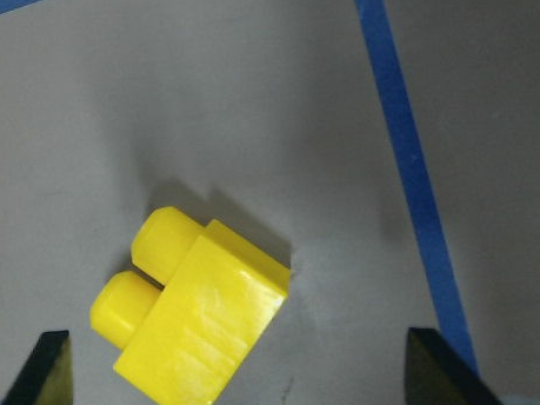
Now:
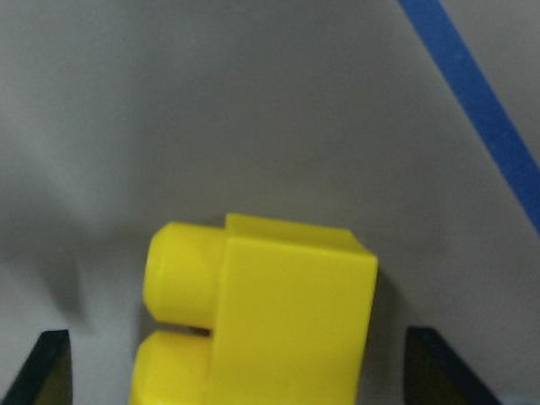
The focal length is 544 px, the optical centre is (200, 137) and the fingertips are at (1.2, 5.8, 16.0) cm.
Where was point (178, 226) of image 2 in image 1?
[174, 211]
